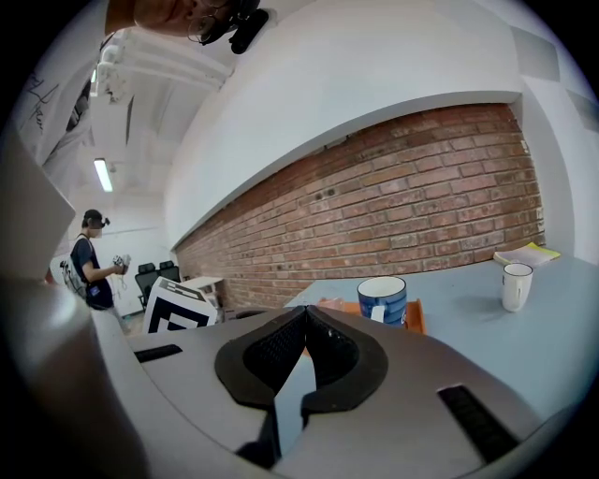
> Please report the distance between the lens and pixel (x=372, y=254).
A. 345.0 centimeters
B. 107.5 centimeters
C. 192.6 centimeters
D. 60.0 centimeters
D
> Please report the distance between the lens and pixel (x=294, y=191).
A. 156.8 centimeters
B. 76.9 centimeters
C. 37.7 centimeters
B
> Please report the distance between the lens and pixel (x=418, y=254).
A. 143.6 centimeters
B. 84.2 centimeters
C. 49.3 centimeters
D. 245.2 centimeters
C
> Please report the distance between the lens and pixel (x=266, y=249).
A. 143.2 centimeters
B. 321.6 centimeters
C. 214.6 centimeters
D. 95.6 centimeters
D
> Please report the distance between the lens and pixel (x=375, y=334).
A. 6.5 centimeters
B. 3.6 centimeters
A
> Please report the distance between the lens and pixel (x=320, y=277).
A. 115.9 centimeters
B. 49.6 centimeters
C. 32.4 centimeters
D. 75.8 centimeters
D
